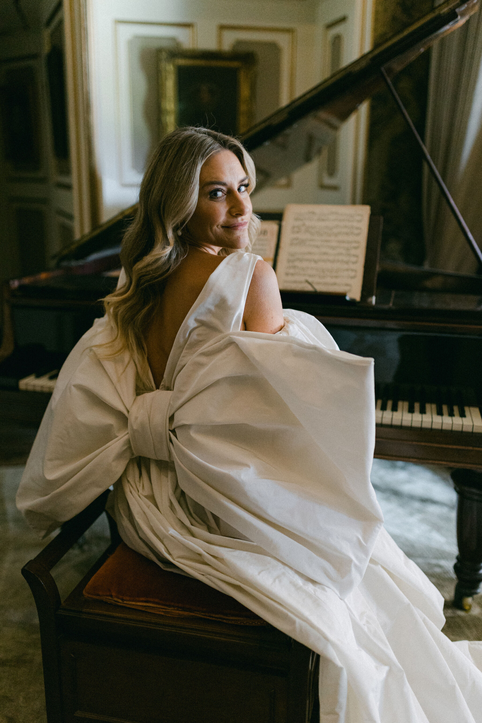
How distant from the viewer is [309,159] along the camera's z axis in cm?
281

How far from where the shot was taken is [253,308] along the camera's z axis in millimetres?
1343

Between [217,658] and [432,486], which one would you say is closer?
[217,658]

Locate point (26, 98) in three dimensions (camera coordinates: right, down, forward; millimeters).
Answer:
(-1718, -2102, 4637)

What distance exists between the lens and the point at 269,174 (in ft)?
8.95

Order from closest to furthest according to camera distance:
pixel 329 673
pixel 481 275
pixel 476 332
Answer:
1. pixel 329 673
2. pixel 476 332
3. pixel 481 275

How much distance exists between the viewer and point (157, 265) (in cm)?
136

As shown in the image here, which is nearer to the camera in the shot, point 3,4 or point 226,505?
point 226,505

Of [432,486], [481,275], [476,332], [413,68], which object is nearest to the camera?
[476,332]

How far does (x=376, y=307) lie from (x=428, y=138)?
2.44m

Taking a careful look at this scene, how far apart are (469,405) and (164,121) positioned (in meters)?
3.58

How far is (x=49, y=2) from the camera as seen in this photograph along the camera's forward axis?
4.29m

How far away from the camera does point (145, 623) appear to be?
120 centimetres

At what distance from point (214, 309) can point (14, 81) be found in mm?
4447

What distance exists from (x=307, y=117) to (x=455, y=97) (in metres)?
1.87

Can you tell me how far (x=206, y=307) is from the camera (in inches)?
49.3

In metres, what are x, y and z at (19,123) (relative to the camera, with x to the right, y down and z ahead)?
(-1.82, -1.96, 4.75)

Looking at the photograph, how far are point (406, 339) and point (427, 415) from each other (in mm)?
262

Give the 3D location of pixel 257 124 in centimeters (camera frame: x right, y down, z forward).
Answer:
(6, -87, 212)

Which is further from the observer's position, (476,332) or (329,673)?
(476,332)

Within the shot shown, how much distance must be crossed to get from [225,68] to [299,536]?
4137mm

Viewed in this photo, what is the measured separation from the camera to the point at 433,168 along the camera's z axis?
2066 mm

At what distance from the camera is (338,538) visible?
119cm
